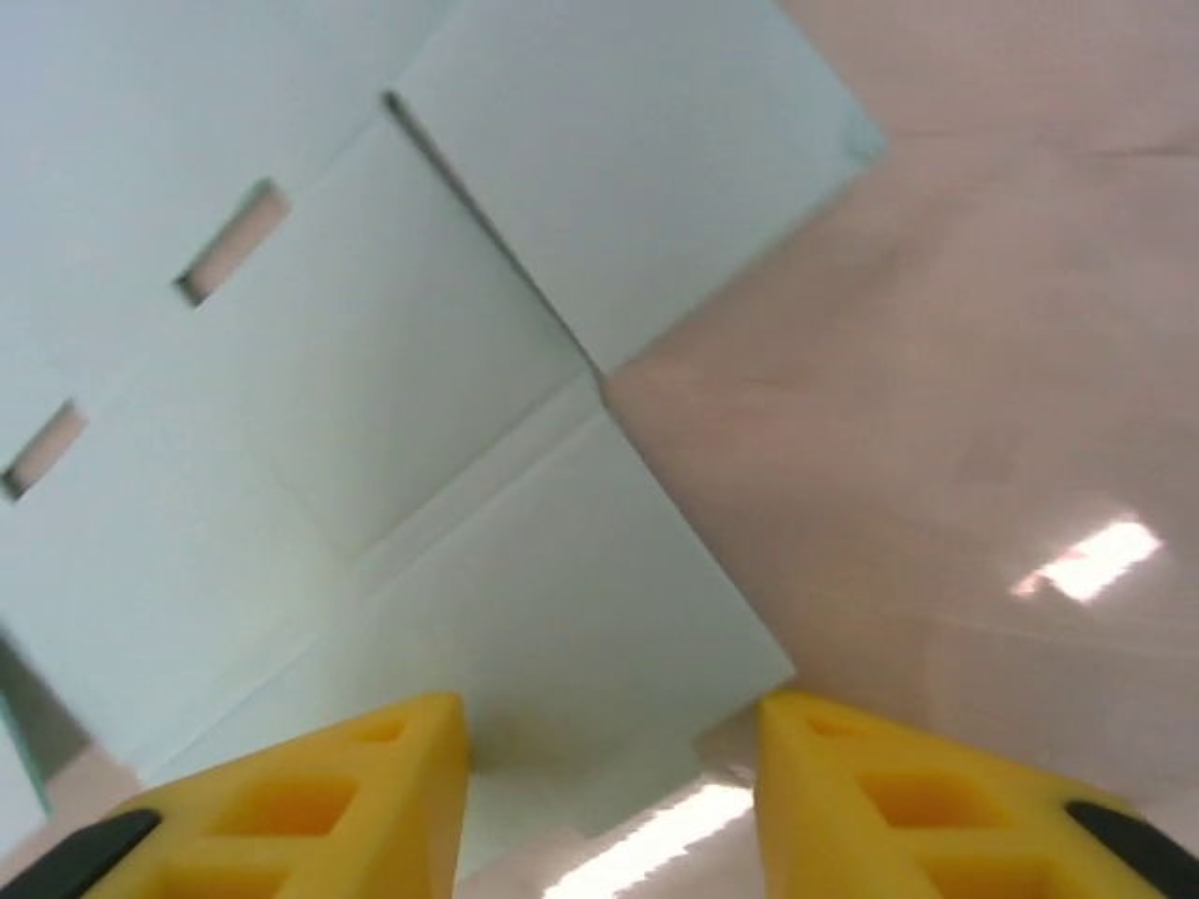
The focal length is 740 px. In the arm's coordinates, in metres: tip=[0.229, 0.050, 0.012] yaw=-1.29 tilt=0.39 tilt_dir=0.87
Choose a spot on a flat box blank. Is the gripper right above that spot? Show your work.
Flat box blank: at (375, 469)
Where the gripper would land: (609, 714)
Offset right in the image ≈ -0.031 m
Offset up in the image ≈ 0.032 m
Image right, in the arm's axes = (cos(yaw), sin(yaw)) = (cos(-1.29), sin(-1.29)) = (0.277, -0.961)
Image up, in the arm's axes = (-sin(yaw), cos(yaw)) = (0.961, 0.277)
Move = offset right · image right + offset up · image up = -0.031 · (0.277, -0.961) + 0.032 · (0.961, 0.277) = (0.022, 0.039) m
Target = tip + move = (0.229, 0.050) + (0.022, 0.039) = (0.251, 0.089) m
Distance to move = √(0.022² + 0.039²) = 0.045 m
Lined up (within 0.02 m)? 0.045 ≥ 0.02, so no
